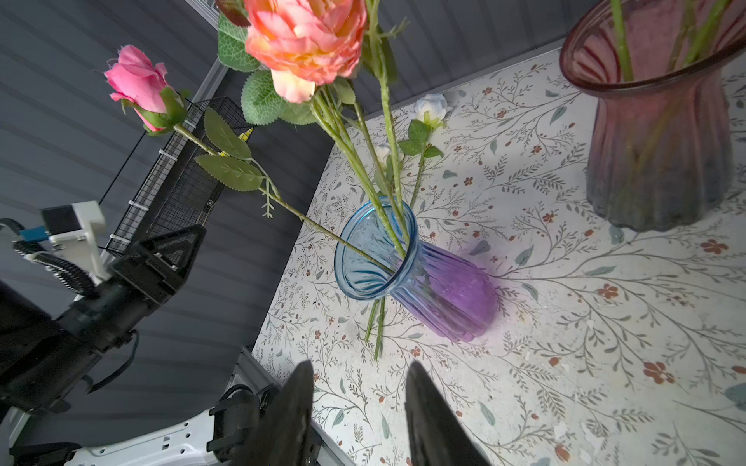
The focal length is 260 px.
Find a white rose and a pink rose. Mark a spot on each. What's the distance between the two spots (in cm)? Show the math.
White rose: at (431, 107), depth ≈ 52.8 cm
Pink rose: at (304, 37), depth ≈ 13.2 cm
Gap across the image ≈ 22.1 cm
Depth gap = 52.8 − 13.2 = 39.6 cm
Distance = √(gap across the image² + depth gap²) = √(22.1² + 39.6²) = 45.3 cm
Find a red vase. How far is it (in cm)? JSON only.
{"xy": [661, 151], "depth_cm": 20.7}
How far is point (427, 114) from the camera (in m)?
0.534
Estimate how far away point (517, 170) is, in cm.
41.5
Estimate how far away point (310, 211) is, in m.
0.814
